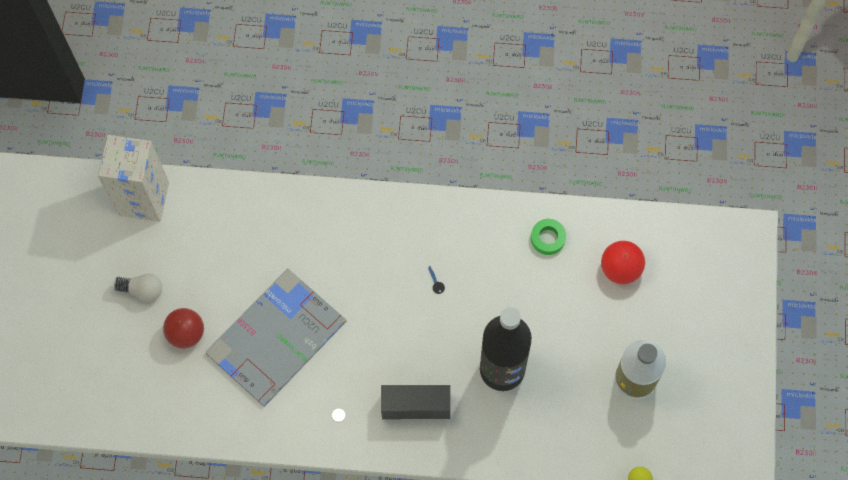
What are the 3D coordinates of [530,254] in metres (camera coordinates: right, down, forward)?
(0.181, 0.025, 2.724)

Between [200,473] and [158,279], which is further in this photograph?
[200,473]

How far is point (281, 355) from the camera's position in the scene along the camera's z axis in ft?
8.715

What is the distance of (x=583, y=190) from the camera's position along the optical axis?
360.6 centimetres

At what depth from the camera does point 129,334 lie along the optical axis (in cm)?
268.1

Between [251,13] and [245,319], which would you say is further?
[251,13]

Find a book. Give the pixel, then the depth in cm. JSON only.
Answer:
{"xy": [276, 337], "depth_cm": 266.7}

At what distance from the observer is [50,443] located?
2.620 meters

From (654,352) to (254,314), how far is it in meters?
0.671

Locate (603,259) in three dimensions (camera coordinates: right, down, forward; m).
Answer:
(0.299, 0.032, 2.669)

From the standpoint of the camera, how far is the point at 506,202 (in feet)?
9.041

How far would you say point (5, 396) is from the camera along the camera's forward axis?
264.7cm

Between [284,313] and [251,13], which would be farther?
[251,13]

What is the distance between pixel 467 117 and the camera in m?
3.667

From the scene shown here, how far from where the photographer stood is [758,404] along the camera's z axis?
2.634 meters

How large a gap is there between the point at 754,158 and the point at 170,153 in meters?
1.326

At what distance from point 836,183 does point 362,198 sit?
1339mm

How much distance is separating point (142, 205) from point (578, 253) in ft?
2.427
